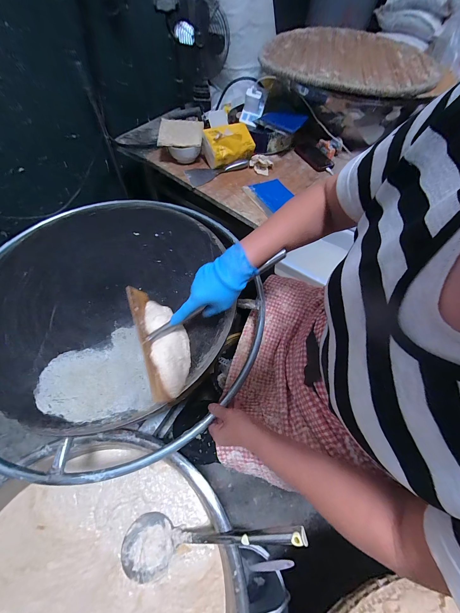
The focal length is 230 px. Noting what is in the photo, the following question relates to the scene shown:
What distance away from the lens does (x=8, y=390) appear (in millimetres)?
418

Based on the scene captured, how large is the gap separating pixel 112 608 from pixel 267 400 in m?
0.49

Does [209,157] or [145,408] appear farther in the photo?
[209,157]

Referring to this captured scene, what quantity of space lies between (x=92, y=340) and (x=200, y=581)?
0.53m

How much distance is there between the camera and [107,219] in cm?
63.8

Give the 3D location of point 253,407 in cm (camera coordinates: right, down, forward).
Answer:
(5.0, 21.7, 50.5)

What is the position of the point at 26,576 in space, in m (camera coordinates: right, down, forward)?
(-0.401, 0.531, 0.462)

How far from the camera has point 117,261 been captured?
0.58m

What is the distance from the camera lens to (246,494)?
0.82 m

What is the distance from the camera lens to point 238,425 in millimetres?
386

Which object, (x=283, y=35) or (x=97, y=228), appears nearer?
(x=97, y=228)

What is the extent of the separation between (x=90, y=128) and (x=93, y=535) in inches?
49.71

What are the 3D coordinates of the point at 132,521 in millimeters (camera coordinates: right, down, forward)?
(-214, 470, 514)

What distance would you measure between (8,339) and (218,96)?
1.21m

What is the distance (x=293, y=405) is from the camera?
0.48 m

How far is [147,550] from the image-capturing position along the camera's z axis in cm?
50.3

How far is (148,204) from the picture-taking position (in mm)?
705

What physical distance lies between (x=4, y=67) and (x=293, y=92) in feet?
2.93

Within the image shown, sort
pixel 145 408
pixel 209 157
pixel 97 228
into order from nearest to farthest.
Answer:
pixel 145 408
pixel 97 228
pixel 209 157

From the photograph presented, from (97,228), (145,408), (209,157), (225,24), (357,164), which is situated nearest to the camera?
(357,164)

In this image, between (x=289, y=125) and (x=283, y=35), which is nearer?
(x=289, y=125)

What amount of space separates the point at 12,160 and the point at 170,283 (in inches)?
31.11

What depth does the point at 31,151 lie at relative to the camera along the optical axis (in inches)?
32.90
